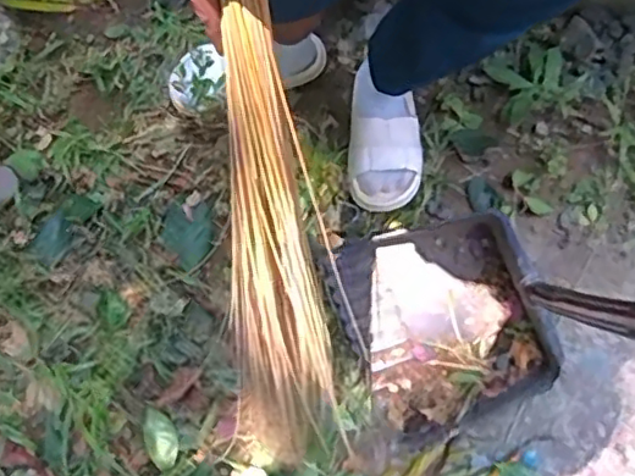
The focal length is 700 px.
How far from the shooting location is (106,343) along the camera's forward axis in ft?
3.270

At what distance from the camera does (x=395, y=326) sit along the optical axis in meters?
0.982

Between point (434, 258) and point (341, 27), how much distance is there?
38.1 cm

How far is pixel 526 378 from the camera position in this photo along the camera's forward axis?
94.8 cm

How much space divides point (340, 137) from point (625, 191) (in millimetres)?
427

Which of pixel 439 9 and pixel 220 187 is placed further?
pixel 220 187

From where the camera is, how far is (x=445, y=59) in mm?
797

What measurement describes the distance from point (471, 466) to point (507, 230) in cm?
32.4

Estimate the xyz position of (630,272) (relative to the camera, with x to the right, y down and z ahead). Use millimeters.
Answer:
(454, 46, 1070)

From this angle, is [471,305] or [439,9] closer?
[439,9]

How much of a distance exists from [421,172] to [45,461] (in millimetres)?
653

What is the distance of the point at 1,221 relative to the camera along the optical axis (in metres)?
0.999

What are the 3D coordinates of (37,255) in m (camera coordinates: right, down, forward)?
(-0.404, 0.024, 0.995)

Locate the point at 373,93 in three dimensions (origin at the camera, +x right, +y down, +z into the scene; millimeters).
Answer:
(79, -210, 1003)

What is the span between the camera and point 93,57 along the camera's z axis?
103.9cm

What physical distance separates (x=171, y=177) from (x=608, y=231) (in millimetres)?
645

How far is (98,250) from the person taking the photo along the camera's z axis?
0.999 metres

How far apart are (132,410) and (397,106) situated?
554 millimetres

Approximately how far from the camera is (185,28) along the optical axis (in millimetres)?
1050

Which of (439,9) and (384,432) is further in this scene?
(384,432)

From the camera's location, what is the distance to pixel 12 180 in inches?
39.43
